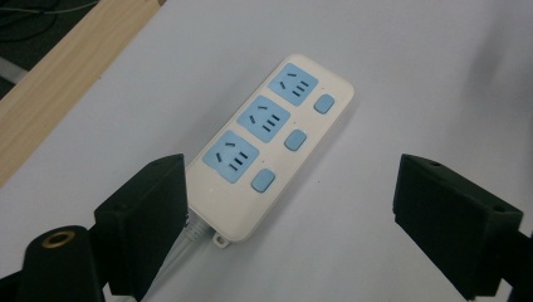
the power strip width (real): 6.9 cm
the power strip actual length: 16.3 cm
